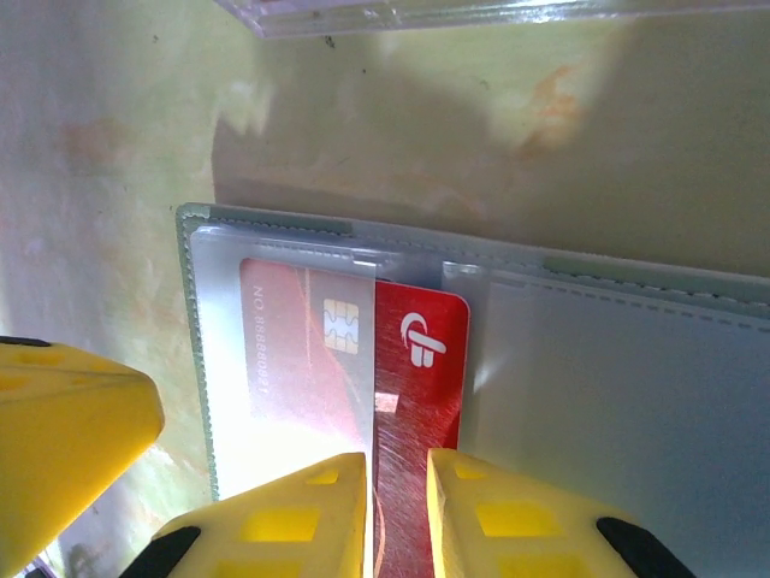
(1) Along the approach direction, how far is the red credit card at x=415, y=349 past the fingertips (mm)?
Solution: 12 mm
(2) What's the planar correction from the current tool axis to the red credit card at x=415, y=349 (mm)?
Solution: 4 mm to the right, then 21 mm up
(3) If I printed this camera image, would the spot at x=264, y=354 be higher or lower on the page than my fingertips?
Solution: higher
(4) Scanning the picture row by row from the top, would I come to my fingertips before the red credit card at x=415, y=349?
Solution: no
